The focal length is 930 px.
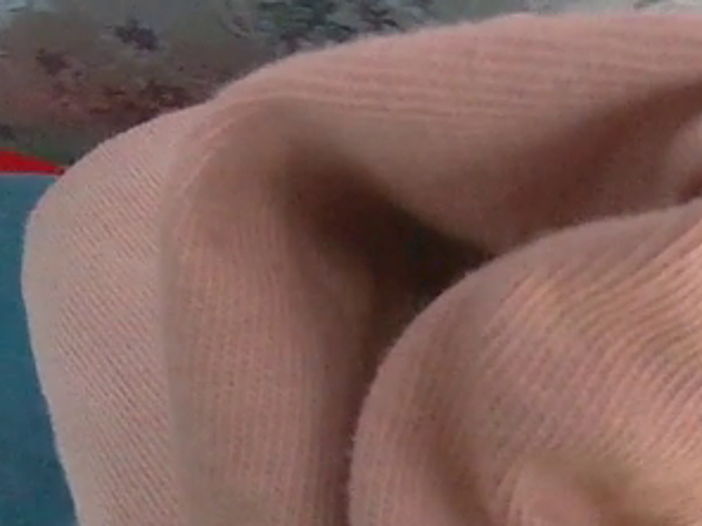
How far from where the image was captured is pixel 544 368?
0.181ft

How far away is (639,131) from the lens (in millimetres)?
62

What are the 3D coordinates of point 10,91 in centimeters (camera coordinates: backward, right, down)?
(-33.2, -11.3, -5.6)

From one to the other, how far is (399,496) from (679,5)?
0.245m

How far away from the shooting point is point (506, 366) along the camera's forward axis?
56mm

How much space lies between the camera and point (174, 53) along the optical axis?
0.307m

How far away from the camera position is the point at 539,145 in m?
0.065

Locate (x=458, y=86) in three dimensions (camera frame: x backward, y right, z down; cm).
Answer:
(-6.3, 0.7, -1.2)

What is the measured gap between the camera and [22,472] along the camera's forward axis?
18.7cm

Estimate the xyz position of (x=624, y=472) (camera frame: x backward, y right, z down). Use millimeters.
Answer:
(-56, 17, 13)

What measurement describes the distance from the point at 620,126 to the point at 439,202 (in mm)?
15

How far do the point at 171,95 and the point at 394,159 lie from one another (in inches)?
10.64

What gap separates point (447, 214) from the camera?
0.240 ft

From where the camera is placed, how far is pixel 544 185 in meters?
0.069

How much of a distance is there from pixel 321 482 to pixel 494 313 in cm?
1.8

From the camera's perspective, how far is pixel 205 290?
0.067 m
